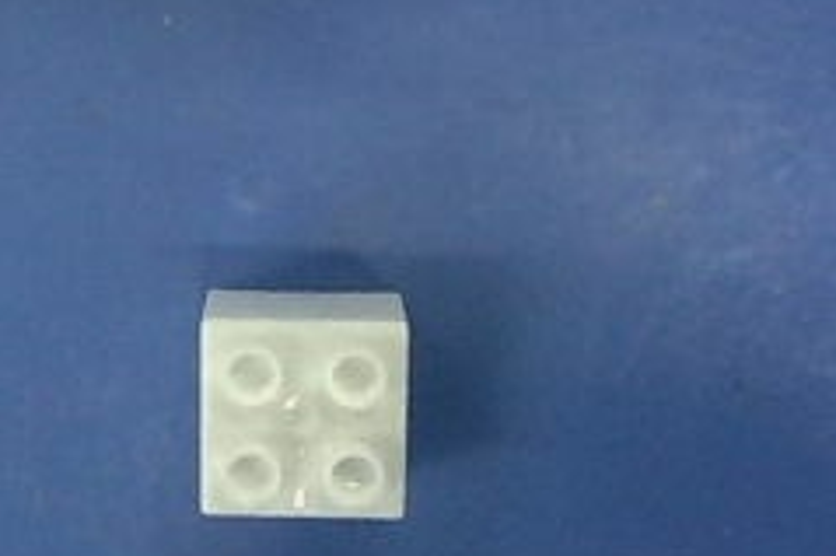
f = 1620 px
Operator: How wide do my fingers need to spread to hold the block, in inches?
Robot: Looks like 1.3 in.
